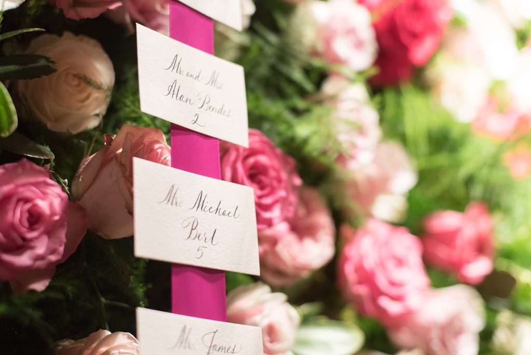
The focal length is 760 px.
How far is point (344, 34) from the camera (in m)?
0.698
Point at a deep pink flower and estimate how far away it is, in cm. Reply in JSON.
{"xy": [382, 271], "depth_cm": 68.1}
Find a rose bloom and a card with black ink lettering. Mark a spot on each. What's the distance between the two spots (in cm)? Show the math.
Rose bloom: at (115, 178), depth ≈ 45.7 cm
Card with black ink lettering: at (194, 219), depth ≈ 44.8 cm
Difference in the image plane ≈ 5.3 cm
Depth difference = 45.7 − 44.8 = 0.9 cm
Total distance = √(difference in the image plane² + depth difference²) = √(5.3² + 0.9²) = 5.4 cm
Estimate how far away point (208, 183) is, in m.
0.462
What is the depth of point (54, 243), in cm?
43.5
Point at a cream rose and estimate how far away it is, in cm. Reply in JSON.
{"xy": [68, 84], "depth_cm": 49.9}
